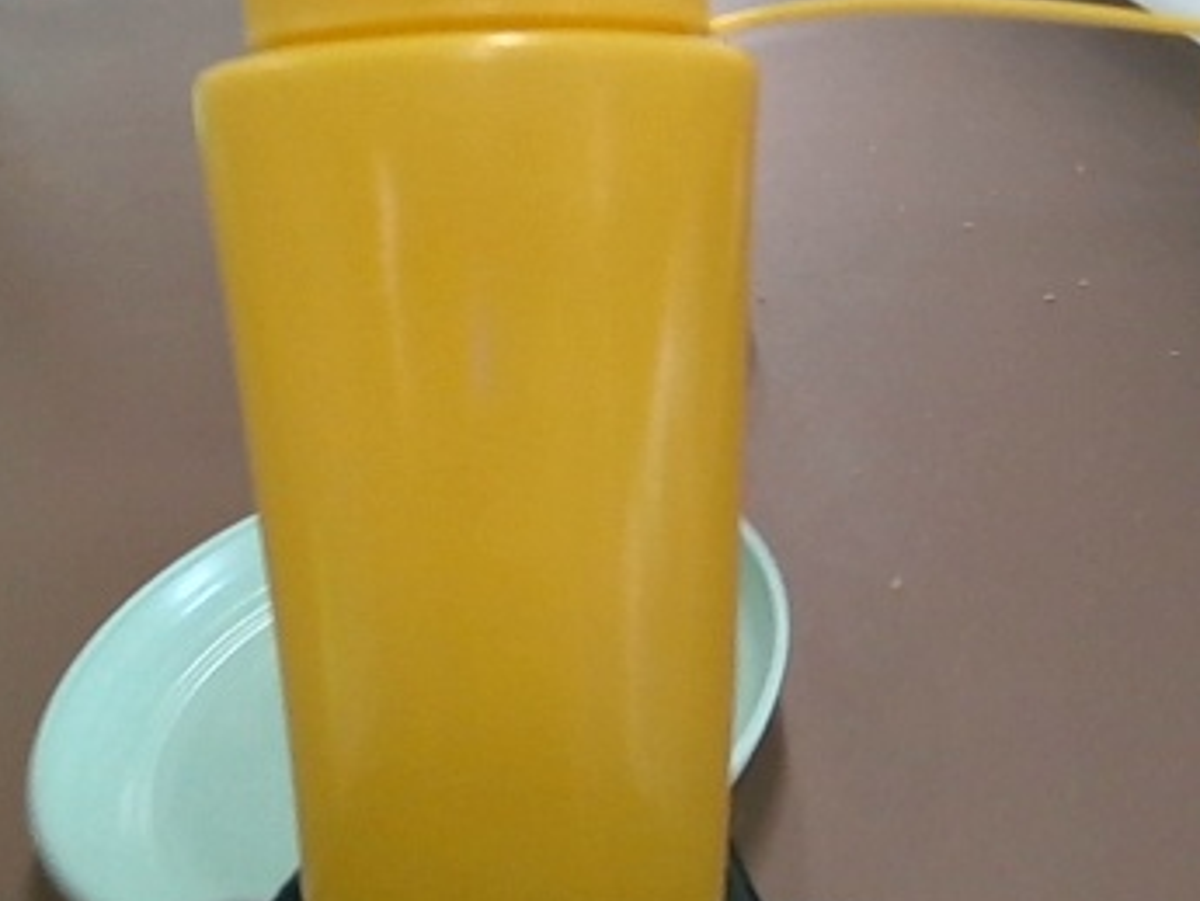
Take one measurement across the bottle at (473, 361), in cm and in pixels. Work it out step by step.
Physical span ≈ 3.4 cm
Opposite edges: (238, 361), (742, 361)
Apparent span = 742 - 238 = 504 px
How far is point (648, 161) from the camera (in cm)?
8.3
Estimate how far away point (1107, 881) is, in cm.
29.2
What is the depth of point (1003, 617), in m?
0.375
